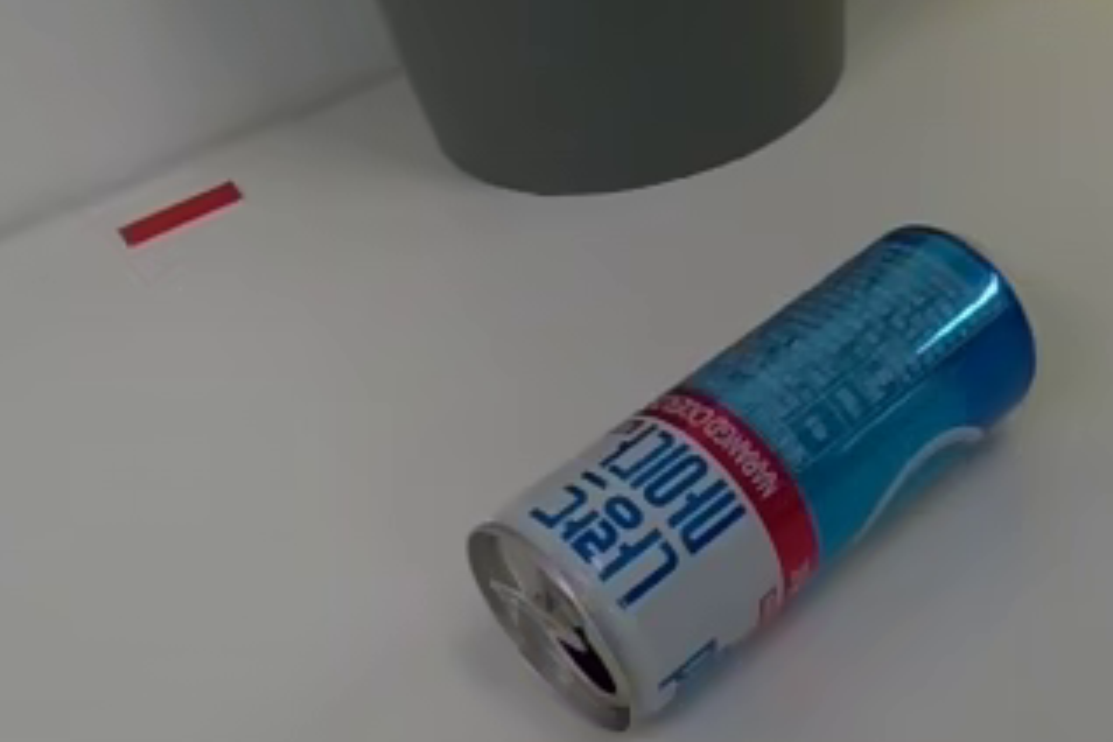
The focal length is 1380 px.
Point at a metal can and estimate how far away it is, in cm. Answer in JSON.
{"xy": [631, 572], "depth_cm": 26.4}
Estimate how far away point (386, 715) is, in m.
0.310
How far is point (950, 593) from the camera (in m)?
0.306
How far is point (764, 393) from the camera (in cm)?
28.8
